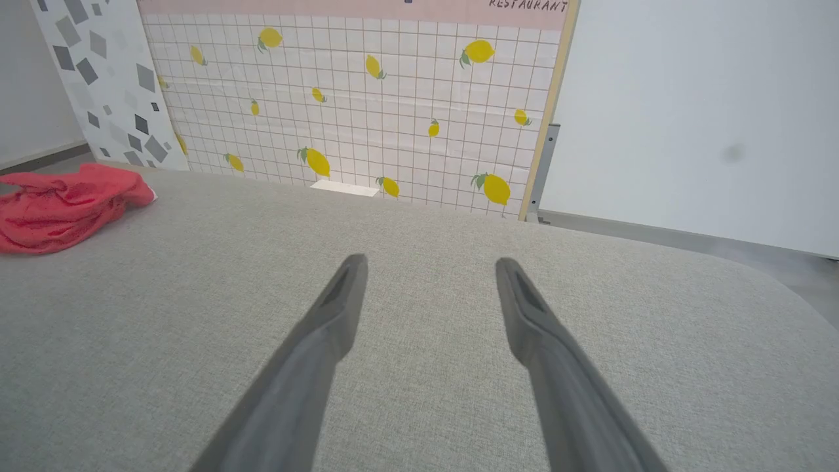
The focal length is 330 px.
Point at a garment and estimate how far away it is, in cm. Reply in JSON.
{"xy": [66, 202], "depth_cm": 36.9}
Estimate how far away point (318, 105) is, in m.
0.985
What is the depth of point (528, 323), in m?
0.082
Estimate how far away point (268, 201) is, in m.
0.482
